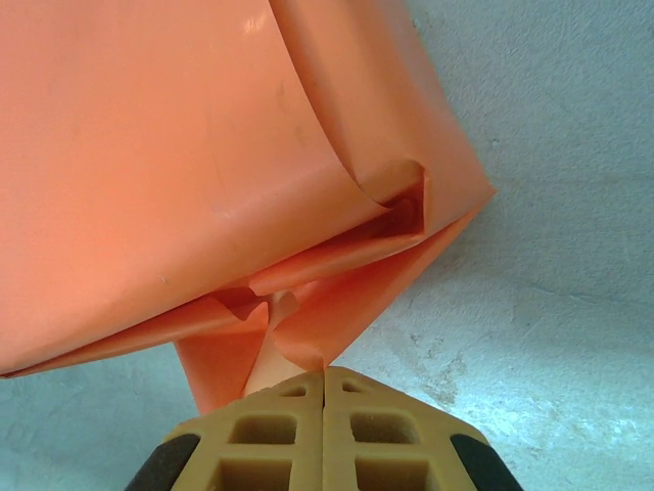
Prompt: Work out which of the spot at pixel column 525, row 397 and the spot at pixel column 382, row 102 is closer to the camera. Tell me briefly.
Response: The spot at pixel column 382, row 102 sits closer.

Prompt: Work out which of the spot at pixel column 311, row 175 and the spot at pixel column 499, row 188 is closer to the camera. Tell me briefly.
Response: The spot at pixel column 311, row 175 sits closer.

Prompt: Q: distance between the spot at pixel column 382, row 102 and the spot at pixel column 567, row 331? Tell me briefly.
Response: That's roughly 3.4 inches.

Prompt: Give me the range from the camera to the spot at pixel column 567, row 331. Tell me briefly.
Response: The spot at pixel column 567, row 331 sits about 4.4 inches away.

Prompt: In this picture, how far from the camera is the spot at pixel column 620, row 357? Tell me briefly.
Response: Depth: 4.2 inches.

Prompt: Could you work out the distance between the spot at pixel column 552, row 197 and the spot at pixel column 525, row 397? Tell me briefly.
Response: Around 2.3 inches, point to point.

